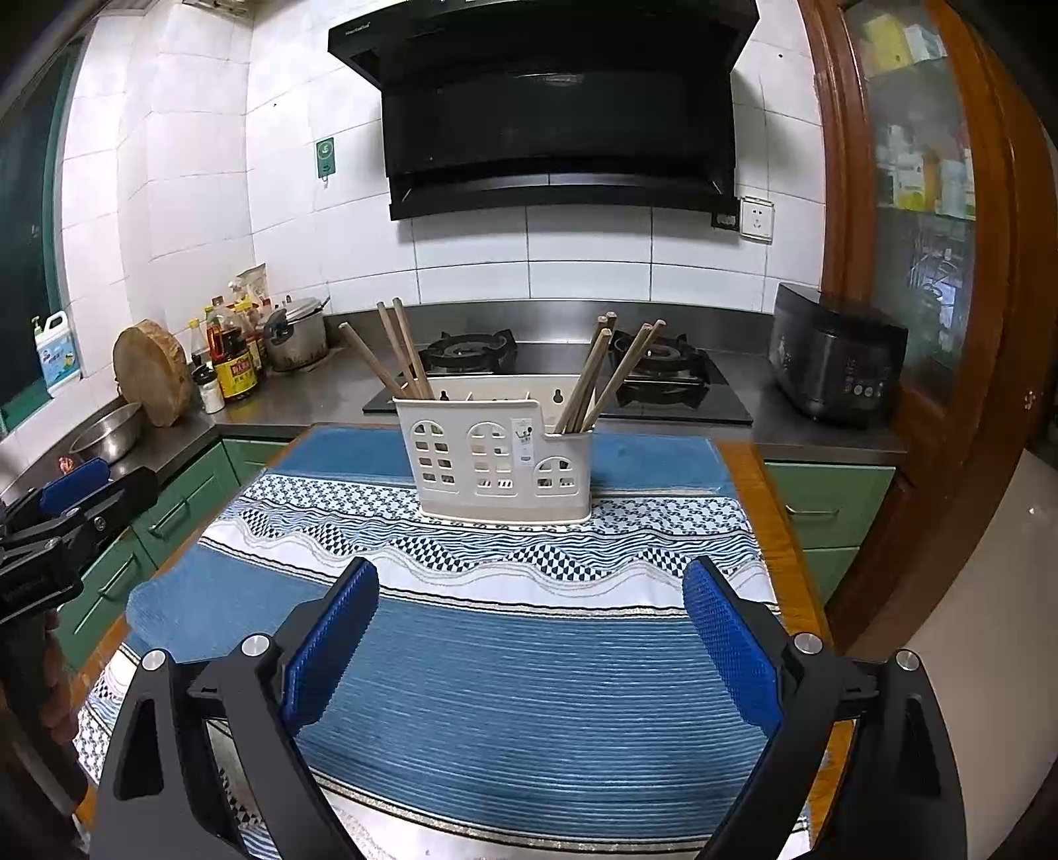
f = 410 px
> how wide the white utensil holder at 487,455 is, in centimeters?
18.5 cm.
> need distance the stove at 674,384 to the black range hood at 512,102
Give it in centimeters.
77.9 cm.
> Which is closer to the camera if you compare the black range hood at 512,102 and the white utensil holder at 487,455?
The white utensil holder.
